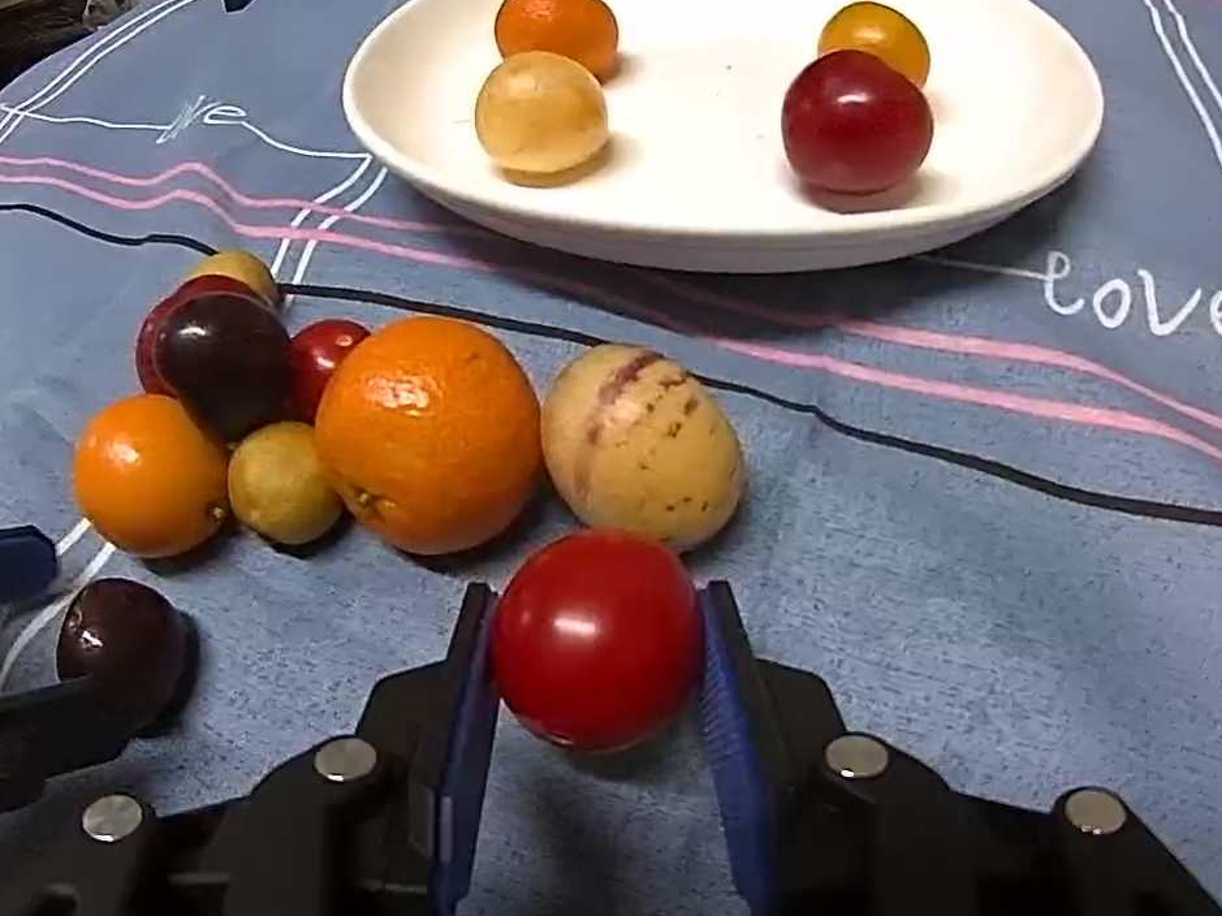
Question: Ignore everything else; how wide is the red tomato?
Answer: About 3.0 cm

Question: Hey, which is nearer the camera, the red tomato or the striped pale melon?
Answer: The red tomato

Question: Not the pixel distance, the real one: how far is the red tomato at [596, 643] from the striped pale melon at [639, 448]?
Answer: About 4.0 cm

